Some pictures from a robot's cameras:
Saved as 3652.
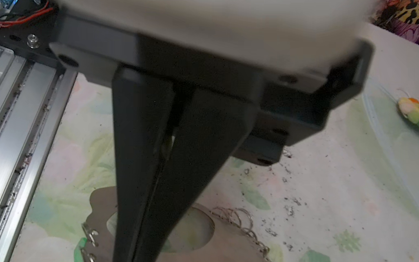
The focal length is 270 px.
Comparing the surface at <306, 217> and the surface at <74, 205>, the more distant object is the surface at <306, 217>.
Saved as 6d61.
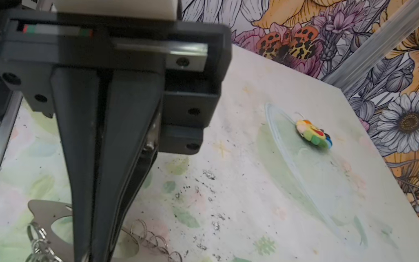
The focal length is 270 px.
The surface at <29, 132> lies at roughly 0.263m from the camera.
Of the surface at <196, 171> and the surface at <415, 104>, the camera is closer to the surface at <196, 171>.
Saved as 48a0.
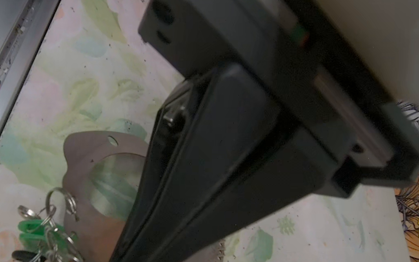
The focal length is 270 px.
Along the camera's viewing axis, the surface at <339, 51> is 0.093m out.
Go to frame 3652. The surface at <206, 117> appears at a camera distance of 0.088m.
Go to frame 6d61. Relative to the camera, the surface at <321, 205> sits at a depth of 0.468m.
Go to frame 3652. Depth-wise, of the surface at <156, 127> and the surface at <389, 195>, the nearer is the surface at <156, 127>.
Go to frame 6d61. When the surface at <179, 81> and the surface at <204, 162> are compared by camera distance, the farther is the surface at <204, 162>.
